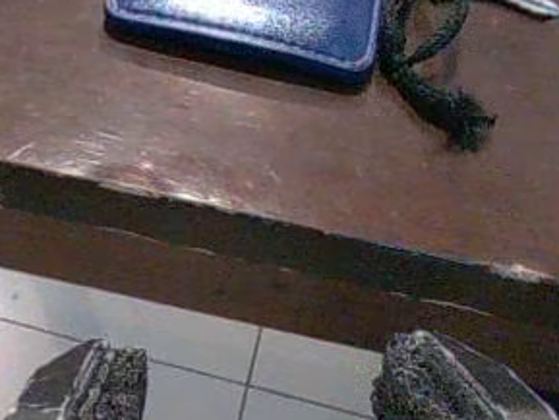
**Question:** Work out how far point (x=132, y=240) is from point (x=505, y=380). Use cm.
**Answer:** distance from point (x=132, y=240) to point (x=505, y=380) is roughly 11.7 centimeters

**Question:** Okay, how far behind point (x=505, y=380) does point (x=503, y=70) sit, in cm?
**Answer:** Behind point (x=505, y=380), at a greater camera distance, sits point (x=503, y=70), by 13.3 centimeters.

**Question:** How far back from the lens is point (x=525, y=196), in cm?
**Answer:** The camera is separated from point (x=525, y=196) by 19.7 centimeters.

**Question:** How far is point (x=494, y=194) located from point (x=503, y=70), in cm?
**Answer:** Point (x=494, y=194) and point (x=503, y=70) sit about 4.4 centimeters from each other.

**Question:** Please compare point (x=242, y=386) and point (x=147, y=124) and say which is nearer to the camera.
**Answer:** Of point (x=242, y=386) and point (x=147, y=124), the lower depth value goes to point (x=147, y=124).

**Question:** What's the depth to point (x=494, y=194), in cm?
**Answer:** The distance between the lens and point (x=494, y=194) is 19.5 centimeters.

**Question:** What depth does the camera see point (x=132, y=240) at, in cm?
**Answer:** In camera coordinates, point (x=132, y=240) has a depth of 18.9 centimeters.

**Question:** What distance separates point (x=147, y=124) from point (x=242, y=386), in cm?
**Answer:** The Euclidean distance from point (x=147, y=124) to point (x=242, y=386) measures 75.0 centimeters.

